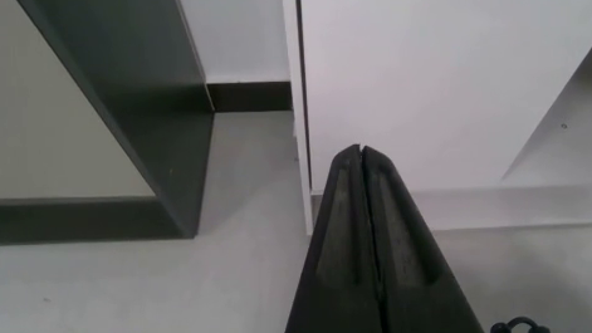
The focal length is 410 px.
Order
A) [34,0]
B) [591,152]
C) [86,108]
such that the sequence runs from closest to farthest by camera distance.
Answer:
[34,0]
[86,108]
[591,152]

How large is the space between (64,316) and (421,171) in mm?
509

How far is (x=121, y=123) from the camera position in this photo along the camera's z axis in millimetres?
408

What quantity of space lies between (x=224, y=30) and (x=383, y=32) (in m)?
0.369

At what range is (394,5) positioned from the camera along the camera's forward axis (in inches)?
11.35

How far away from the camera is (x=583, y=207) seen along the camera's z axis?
22.57 inches

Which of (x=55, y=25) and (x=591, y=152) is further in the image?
(x=591, y=152)

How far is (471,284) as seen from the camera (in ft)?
1.833

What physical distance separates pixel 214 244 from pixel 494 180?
39.6 centimetres

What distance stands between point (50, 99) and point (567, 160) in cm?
57.3

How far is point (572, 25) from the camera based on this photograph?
0.977 feet

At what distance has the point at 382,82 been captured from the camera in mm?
350

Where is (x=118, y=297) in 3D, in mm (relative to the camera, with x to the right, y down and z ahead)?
(-244, 181, 581)

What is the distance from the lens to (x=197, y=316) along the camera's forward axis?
560mm

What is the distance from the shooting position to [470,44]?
31.4 centimetres

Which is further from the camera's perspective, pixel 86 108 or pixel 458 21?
pixel 86 108

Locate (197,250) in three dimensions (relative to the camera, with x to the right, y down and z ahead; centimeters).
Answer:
(-14.2, 12.4, 61.0)

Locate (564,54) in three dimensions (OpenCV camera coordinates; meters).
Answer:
(0.221, -0.092, 0.320)

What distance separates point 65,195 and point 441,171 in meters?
0.441

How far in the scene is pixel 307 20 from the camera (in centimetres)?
30.2

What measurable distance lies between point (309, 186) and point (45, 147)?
10.91 inches

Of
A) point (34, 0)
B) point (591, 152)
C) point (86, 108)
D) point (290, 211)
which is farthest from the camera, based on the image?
point (290, 211)

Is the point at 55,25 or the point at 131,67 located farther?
the point at 131,67
